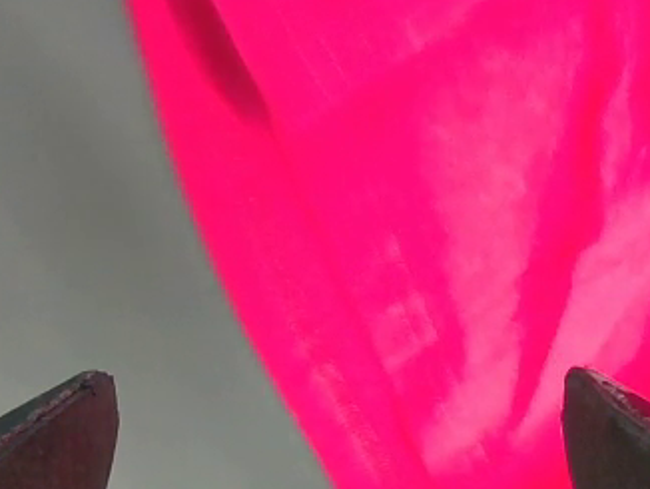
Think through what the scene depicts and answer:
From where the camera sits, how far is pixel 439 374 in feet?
0.851

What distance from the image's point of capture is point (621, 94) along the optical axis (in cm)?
23.4

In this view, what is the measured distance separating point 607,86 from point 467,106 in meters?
0.042

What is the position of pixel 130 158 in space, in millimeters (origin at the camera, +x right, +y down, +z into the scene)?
(-57, -25, 231)

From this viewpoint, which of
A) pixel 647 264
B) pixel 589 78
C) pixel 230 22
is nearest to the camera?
pixel 230 22

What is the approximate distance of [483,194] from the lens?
0.798 ft

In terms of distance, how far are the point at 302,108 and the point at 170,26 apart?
0.139 ft

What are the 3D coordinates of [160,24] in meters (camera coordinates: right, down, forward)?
(-0.045, -0.060, 0.217)

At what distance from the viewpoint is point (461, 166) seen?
0.239 meters

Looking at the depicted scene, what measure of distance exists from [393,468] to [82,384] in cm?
15.8

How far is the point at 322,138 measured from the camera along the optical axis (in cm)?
23.1

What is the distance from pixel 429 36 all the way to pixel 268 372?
11.6 cm

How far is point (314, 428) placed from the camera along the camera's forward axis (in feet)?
0.855

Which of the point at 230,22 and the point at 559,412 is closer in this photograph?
the point at 230,22

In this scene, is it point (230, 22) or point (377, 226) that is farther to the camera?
point (377, 226)

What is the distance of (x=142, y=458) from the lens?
0.859 feet

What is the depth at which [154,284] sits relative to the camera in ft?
0.800

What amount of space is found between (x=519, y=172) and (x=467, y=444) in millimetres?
96

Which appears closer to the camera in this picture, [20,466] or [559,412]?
[20,466]

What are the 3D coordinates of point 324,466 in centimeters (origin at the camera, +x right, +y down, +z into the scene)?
(0.0, 7.8, 26.9)

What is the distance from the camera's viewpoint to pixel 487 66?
22.9 centimetres

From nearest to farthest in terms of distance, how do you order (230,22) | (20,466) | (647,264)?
(20,466)
(230,22)
(647,264)

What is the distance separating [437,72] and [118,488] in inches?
6.80
